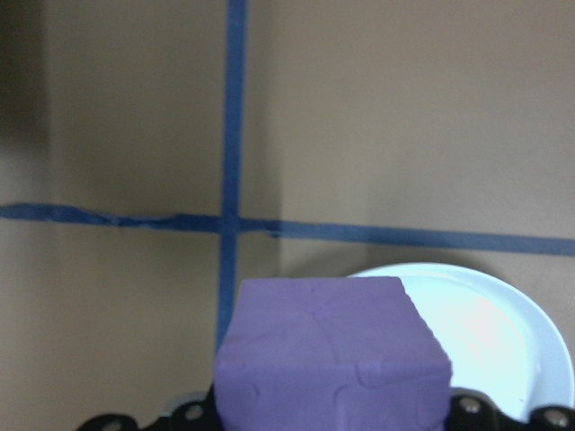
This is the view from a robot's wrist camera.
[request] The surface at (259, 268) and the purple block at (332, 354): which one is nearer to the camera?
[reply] the purple block at (332, 354)
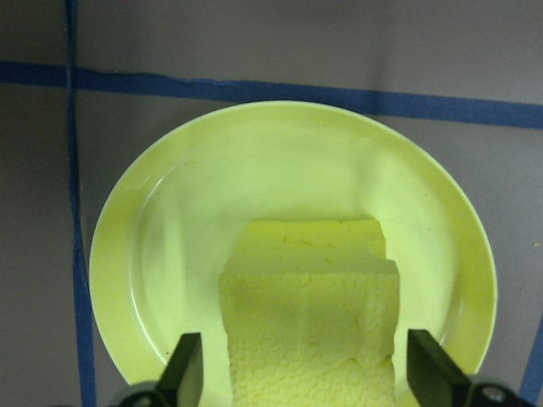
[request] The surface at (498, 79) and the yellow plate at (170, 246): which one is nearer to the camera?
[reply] the surface at (498, 79)
